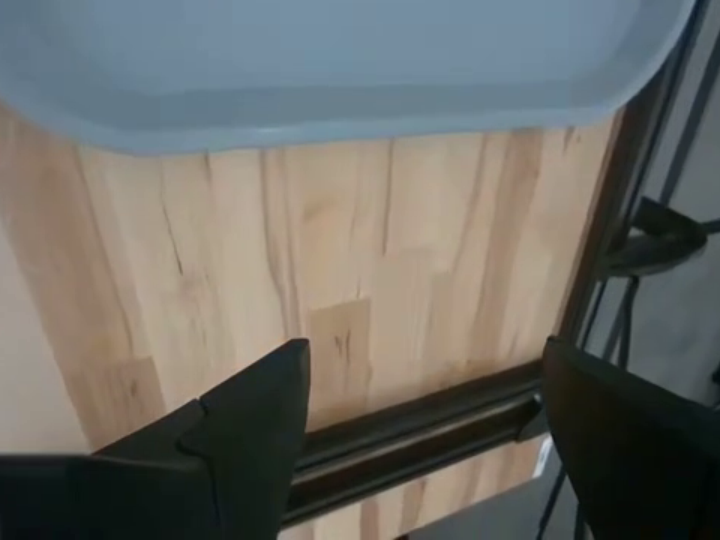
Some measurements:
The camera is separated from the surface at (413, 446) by 15 inches.
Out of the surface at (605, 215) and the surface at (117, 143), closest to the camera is the surface at (117, 143).
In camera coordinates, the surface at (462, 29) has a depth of 10 inches.
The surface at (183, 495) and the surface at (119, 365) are 10 inches apart.
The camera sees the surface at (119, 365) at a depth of 10 inches.
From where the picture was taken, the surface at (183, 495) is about 2 inches away.
